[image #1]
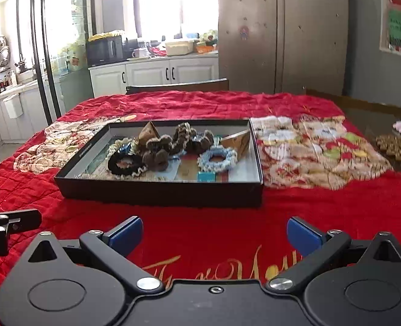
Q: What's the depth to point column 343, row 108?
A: Approx. 66.0 cm.
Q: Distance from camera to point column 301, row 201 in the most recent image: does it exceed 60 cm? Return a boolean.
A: False
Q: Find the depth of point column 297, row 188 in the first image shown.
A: Approx. 31.4 cm.
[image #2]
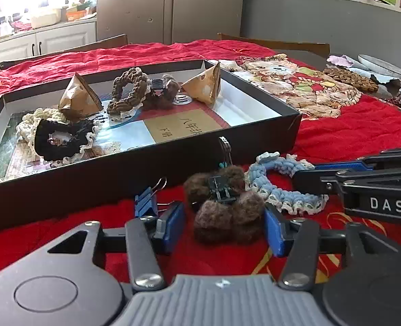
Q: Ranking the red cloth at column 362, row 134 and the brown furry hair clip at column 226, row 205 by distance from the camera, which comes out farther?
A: The red cloth.
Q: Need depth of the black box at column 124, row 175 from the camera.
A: Approx. 17.2 cm.
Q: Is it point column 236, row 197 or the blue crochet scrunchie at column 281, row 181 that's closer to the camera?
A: Point column 236, row 197.
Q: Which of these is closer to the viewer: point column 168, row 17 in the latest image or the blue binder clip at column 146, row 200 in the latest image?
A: The blue binder clip at column 146, row 200 in the latest image.
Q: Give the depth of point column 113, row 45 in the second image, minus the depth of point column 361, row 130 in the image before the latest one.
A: 20.7 cm.
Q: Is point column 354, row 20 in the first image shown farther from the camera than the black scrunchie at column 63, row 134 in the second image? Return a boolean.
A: True
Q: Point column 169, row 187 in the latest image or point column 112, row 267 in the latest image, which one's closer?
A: Point column 112, row 267 in the latest image.
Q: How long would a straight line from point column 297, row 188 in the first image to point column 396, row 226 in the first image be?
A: Approx. 16.7 cm.
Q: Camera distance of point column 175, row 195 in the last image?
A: Approx. 19.0 cm.
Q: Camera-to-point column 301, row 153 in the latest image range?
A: Approx. 24.0 cm.
